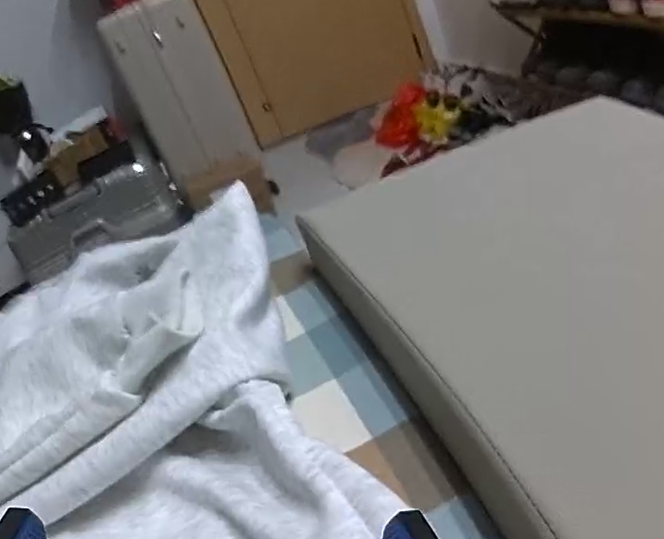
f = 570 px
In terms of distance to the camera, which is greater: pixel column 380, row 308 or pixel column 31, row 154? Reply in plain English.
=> Comparing pixel column 380, row 308 with pixel column 31, row 154, the object at greater depth is pixel column 31, row 154.
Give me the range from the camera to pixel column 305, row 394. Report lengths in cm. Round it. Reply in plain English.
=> The distance from the camera to pixel column 305, row 394 is 35 cm.
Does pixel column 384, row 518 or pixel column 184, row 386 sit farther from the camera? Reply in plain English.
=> Between pixel column 384, row 518 and pixel column 184, row 386, the object deeper in the scene is pixel column 184, row 386.
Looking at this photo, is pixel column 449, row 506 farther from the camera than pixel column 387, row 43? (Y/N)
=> N
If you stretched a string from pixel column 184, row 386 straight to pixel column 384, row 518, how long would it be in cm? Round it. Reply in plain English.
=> As the crow flies, pixel column 184, row 386 to pixel column 384, row 518 is 14 cm.
